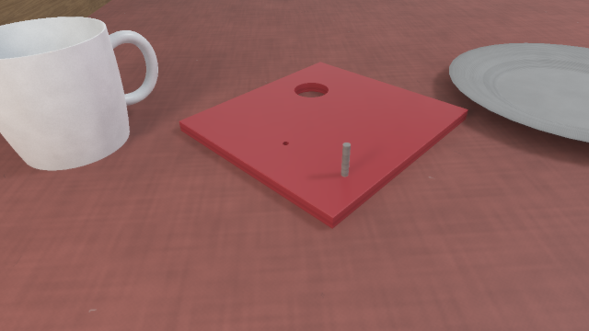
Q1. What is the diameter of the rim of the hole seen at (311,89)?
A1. Approx. 34 mm.

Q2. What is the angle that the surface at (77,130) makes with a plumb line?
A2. Approx. 6 degrees.

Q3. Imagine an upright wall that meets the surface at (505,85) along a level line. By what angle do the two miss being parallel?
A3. Approx. 90 degrees.

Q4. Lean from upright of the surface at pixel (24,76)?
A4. Approx. 0 degrees.

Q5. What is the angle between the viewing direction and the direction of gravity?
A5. Approx. 54 degrees.

